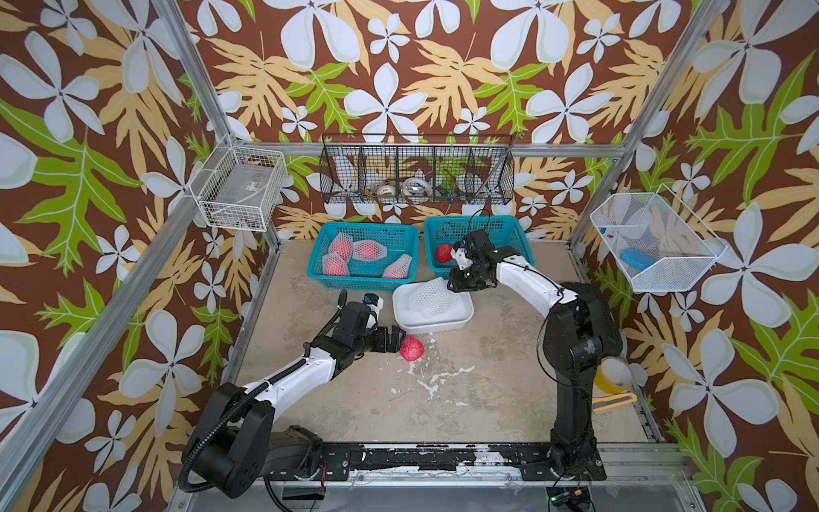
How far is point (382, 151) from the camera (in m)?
0.939
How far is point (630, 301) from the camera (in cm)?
95.2
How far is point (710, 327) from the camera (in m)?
0.688
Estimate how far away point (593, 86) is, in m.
0.836
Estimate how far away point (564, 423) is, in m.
0.642
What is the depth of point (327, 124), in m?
0.908
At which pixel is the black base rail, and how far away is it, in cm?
(534, 463), 75.4 cm
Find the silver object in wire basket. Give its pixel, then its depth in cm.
(415, 187), 98.4 cm
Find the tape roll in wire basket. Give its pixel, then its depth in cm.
(386, 191), 97.6 cm
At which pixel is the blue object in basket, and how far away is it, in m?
(636, 258), 0.816 m
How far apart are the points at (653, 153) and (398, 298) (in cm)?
83.9
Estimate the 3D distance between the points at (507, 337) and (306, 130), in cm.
87.5
